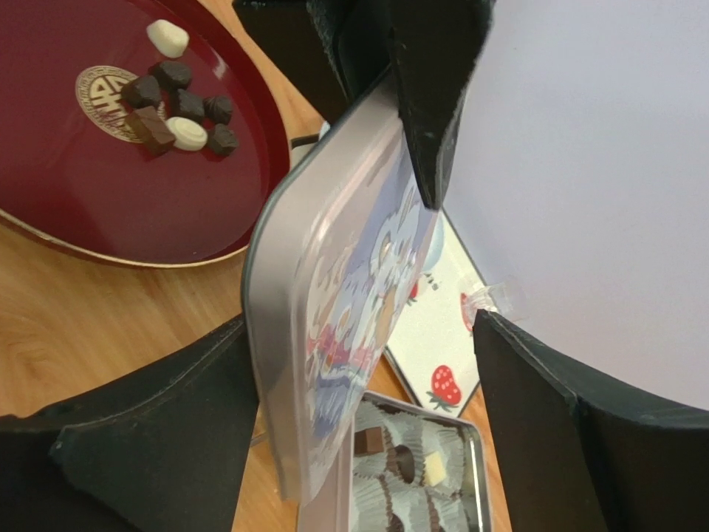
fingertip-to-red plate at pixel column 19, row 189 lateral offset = Left 9.0 inches.
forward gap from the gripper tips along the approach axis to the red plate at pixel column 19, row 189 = 5.8 inches.
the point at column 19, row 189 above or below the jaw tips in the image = Above.
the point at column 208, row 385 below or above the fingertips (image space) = Below.
